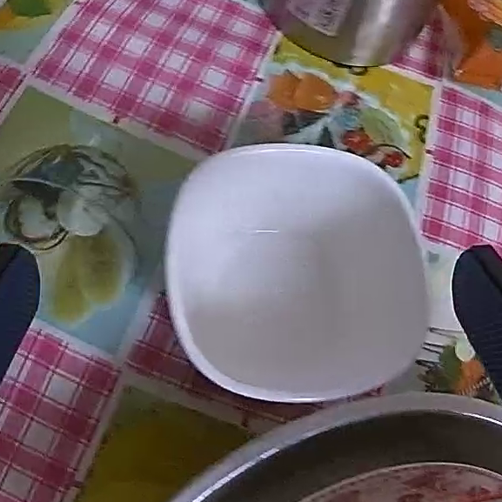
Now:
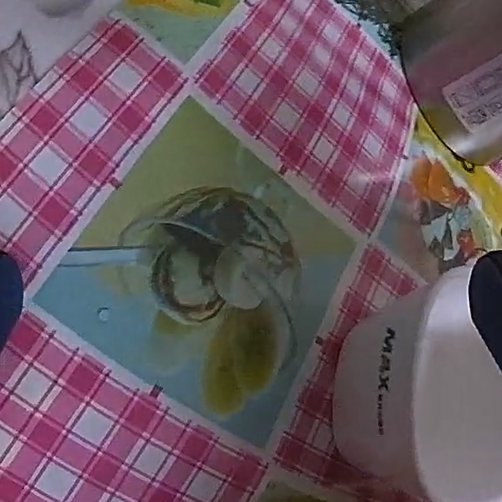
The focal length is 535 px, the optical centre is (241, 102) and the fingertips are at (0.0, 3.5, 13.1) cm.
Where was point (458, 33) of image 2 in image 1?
out of view
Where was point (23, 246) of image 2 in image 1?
out of view
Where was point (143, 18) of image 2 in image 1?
out of view
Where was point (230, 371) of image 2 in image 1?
[77, 287]
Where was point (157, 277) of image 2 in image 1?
[9, 220]
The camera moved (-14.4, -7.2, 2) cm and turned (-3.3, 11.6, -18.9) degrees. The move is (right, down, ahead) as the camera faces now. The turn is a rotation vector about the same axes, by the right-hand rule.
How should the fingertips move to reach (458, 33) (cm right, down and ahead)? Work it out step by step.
In image 1: out of view, so can't triangulate
Depth by eye: about 31.0 cm
Right of the camera: about 13.4 cm
Down from the camera: about -4.3 cm
Offset = (right, down, depth) - fingertips = (13.4, -4.3, 31.0) - (0.0, 3.5, 13.1) = (13.4, -7.8, 17.9) cm
If I closed now, would that point be between the fingertips? no
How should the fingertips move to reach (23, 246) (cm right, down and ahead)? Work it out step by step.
In image 1: out of view, so can't triangulate
Depth by eye: about 17.7 cm
Right of the camera: about -7.9 cm
Down from the camera: about 5.2 cm
Offset = (right, down, depth) - fingertips = (-7.9, 5.2, 17.7) - (0.0, 3.5, 13.1) = (-7.9, 1.7, 4.6) cm
If I closed now, would that point be between the fingertips? no
